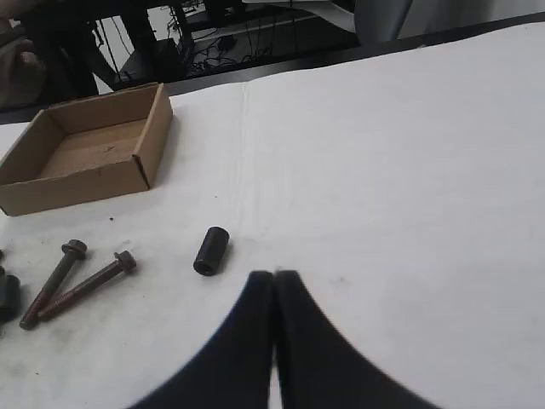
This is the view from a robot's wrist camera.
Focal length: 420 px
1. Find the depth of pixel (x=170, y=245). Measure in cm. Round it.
About 34 cm
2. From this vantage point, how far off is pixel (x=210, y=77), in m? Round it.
About 0.59 m
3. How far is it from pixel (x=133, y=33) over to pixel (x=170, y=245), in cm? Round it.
About 184 cm
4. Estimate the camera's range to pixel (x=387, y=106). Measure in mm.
About 431 mm
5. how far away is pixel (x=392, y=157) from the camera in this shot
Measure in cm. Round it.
About 37 cm
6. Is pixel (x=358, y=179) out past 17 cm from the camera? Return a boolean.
True
